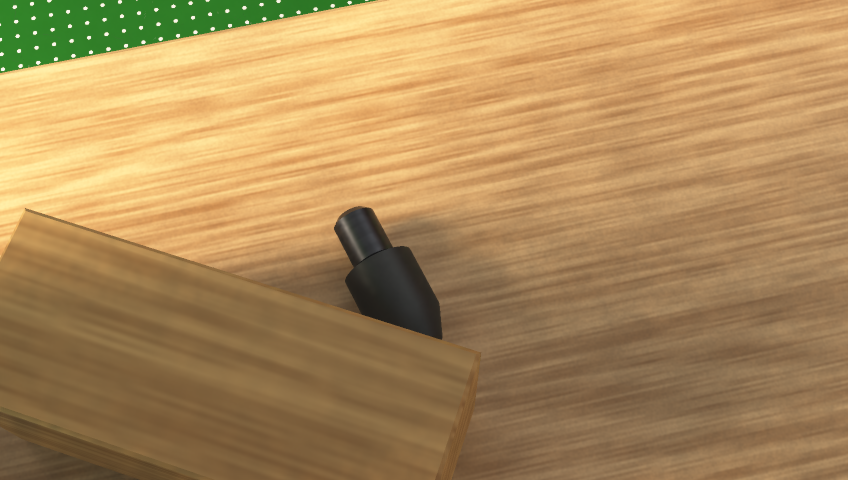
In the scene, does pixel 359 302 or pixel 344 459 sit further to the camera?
pixel 359 302

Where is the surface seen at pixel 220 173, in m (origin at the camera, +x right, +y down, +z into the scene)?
(-0.048, -0.016, 0.268)

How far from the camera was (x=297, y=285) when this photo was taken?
25.7cm

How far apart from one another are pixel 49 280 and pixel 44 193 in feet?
0.21

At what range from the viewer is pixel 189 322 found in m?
0.20

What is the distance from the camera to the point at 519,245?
26.0 cm

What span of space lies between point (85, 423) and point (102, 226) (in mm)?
75

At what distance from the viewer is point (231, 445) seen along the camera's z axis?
0.646ft

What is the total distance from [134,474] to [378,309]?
0.199 feet

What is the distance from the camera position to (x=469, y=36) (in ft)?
0.92

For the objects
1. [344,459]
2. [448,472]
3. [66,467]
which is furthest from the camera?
[66,467]

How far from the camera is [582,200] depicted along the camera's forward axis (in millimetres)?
264

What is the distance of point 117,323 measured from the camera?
20.5cm

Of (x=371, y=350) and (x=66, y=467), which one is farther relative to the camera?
(x=66, y=467)

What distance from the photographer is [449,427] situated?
197 millimetres

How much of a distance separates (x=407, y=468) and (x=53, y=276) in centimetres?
7.5

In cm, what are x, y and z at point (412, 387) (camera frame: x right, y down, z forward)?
(-0.2, 2.6, 20.0)

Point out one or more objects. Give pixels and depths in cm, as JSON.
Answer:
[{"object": "plug", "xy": [386, 276], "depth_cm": 24.0}]
